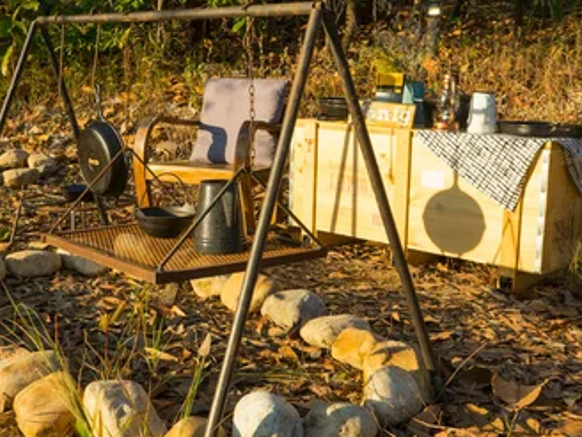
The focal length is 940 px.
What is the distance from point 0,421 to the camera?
2.43 meters

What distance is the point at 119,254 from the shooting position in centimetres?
283

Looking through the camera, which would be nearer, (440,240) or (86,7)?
(440,240)

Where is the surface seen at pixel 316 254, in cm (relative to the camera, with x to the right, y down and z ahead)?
(8, 11, 284)

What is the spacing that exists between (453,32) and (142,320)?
6.85 meters

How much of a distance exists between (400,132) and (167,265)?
1.73 m

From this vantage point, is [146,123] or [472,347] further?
[146,123]

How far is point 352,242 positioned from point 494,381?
1.98 metres

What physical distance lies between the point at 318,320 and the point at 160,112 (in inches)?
168

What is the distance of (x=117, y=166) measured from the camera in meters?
4.03

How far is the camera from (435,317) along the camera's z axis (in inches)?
137

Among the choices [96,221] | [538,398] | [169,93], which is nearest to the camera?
[538,398]

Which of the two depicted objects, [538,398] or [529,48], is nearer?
[538,398]

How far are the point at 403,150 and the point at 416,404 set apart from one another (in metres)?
1.75

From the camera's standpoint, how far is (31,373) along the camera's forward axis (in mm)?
2507

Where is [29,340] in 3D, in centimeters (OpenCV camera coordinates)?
(-86, 40, 308)

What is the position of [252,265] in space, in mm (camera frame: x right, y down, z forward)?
(-93, 113, 2280)

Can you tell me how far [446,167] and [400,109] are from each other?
1.23 feet

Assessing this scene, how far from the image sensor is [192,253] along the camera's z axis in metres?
2.92

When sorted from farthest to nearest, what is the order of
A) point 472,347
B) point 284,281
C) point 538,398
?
point 284,281, point 472,347, point 538,398

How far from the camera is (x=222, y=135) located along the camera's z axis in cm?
495

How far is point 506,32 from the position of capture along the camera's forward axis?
30.8 ft

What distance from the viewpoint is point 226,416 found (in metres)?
2.43
